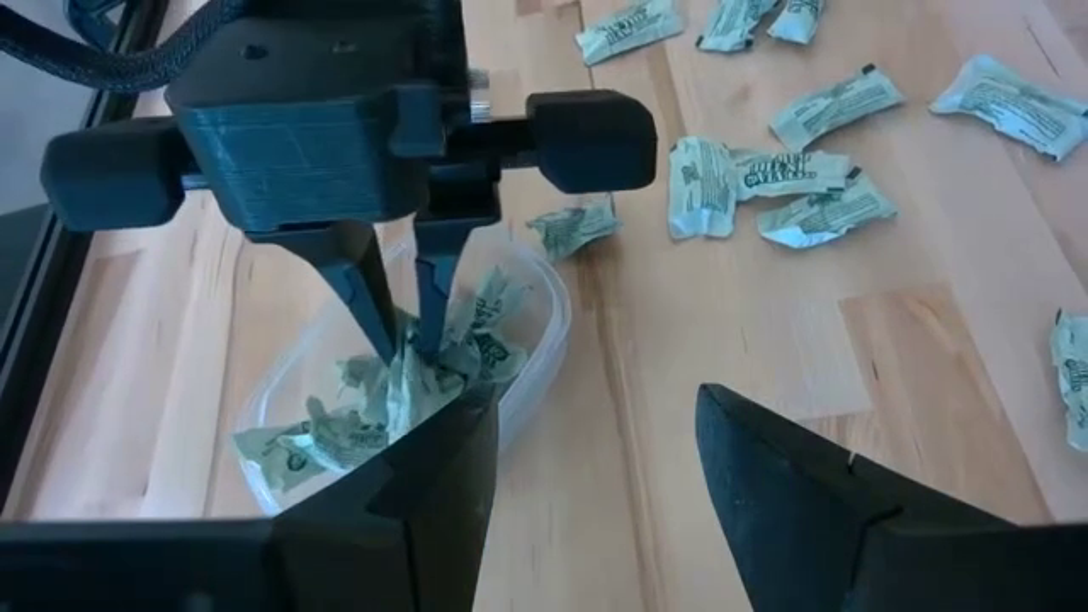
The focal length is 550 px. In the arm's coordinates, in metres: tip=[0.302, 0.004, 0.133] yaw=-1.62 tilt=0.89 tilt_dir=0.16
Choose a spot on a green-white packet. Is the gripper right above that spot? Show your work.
Green-white packet: pixel (867, 94)
Going straight down, the gripper lands at: (656, 513)
Offset right in the picture ≈ 0.120 m
Offset up in the picture ≈ 0.182 m
Picture right, in the arm's axes = (cos(yaw), sin(yaw)) = (cos(-1.62), sin(-1.62)) = (-0.049, -0.999)
Picture up, in the arm's axes = (-sin(yaw), cos(yaw)) = (0.999, -0.049)
Move = offset right · picture right + offset up · picture up = 0.120 · (-0.049, -0.999) + 0.182 · (0.999, -0.049) = (0.176, -0.129) m
New position = tip + move = (0.302, 0.004) + (0.176, -0.129) = (0.478, -0.125) m
Distance to move = √(0.176² + (-0.129)²) = 0.218 m
Lined up (within 0.02 m)? 0.218 ≥ 0.02, so no
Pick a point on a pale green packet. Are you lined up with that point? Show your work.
Pale green packet: pixel (813, 221)
Going straight down, the gripper lands at: (656, 513)
Offset right in the picture ≈ 0.081 m
Offset up in the picture ≈ 0.115 m
Picture right, in the arm's axes = (cos(yaw), sin(yaw)) = (cos(-1.62), sin(-1.62)) = (-0.049, -0.999)
Picture up, in the arm's axes = (-sin(yaw), cos(yaw)) = (0.999, -0.049)
Move = offset right · picture right + offset up · picture up = 0.081 · (-0.049, -0.999) + 0.115 · (0.999, -0.049) = (0.111, -0.087) m
New position = tip + move = (0.302, 0.004) + (0.111, -0.087) = (0.413, -0.083) m
Distance to move = √(0.111² + (-0.087)²) = 0.141 m
Lined up (within 0.02 m)? 0.141 ≥ 0.02, so no
